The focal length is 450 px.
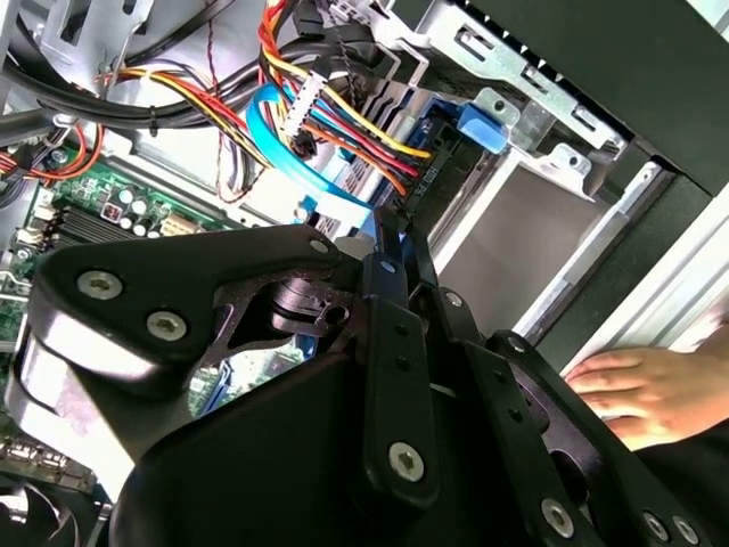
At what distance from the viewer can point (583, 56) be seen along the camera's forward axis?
13.2 centimetres

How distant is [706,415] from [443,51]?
1.417 ft

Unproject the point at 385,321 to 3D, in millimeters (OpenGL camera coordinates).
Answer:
(5, -11, -94)

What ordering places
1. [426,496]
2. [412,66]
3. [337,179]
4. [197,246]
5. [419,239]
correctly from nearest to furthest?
[426,496]
[197,246]
[419,239]
[412,66]
[337,179]

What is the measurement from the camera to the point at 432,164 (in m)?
0.159

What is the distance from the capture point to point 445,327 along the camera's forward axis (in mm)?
114

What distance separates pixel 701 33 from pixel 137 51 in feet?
0.887

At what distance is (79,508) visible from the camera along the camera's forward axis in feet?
1.028

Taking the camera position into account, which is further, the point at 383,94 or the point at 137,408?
the point at 383,94

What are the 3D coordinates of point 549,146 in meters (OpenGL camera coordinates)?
(0.067, 0.045, -0.160)

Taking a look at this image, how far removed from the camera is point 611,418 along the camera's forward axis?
0.389 meters

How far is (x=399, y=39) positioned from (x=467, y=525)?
0.623 feet

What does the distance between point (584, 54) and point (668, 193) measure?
5.9 centimetres

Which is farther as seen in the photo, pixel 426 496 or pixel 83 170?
pixel 83 170

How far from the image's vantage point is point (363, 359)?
8.5cm

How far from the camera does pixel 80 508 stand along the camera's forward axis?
0.314m

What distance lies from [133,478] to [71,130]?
0.270m

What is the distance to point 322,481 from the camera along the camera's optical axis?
64mm

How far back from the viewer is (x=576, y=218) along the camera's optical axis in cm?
18.4

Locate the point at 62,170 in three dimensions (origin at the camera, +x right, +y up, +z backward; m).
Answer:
(-0.170, 0.057, -0.252)

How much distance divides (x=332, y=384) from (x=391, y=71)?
0.198 meters

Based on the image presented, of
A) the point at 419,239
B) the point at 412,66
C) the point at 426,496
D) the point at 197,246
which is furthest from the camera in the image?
the point at 412,66

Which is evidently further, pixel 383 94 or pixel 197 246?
pixel 383 94
